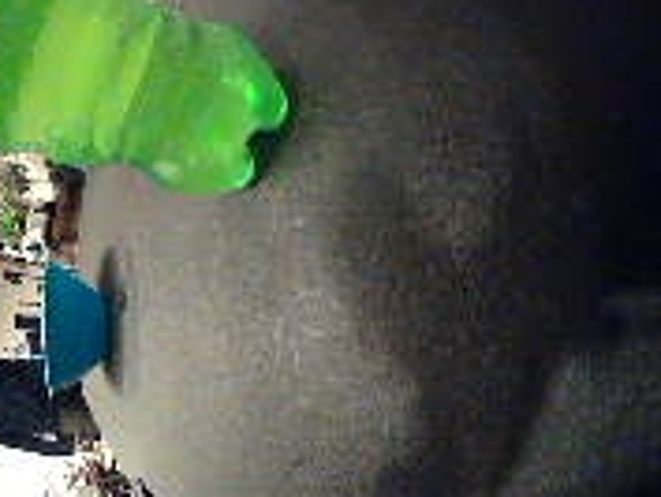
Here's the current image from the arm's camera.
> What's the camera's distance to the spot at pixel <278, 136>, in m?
0.117 metres.
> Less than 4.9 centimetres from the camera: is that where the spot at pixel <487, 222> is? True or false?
False.
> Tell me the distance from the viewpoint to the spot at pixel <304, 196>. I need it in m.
0.105 metres.
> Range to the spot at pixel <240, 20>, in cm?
15.4 centimetres.
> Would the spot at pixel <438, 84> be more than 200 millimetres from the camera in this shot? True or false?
False.
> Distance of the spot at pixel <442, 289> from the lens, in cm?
7.4 centimetres.
